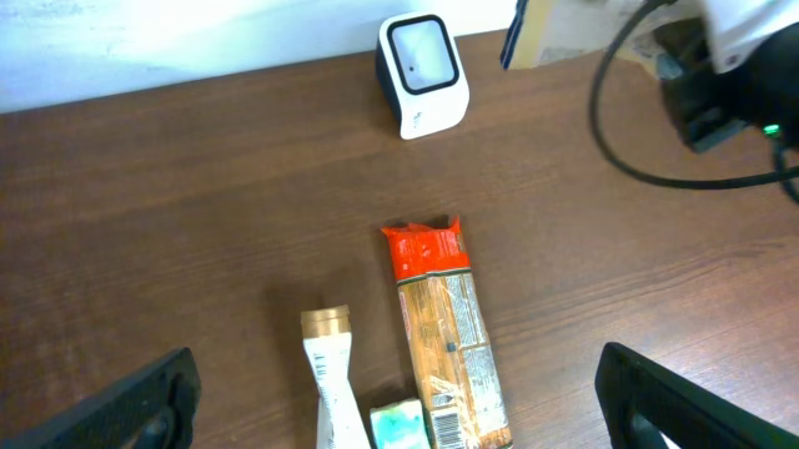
Compute the lateral displacement of the tan cap at (326, 322) from the center of the fingertips.
A. right 7.2 centimeters
B. left 7.2 centimeters
Answer:
B. left 7.2 centimeters
Still short of the tan cap at (326, 322) after the jaws advance 50 centimeters straight ahead?
A. Yes
B. No
Answer:
B. No
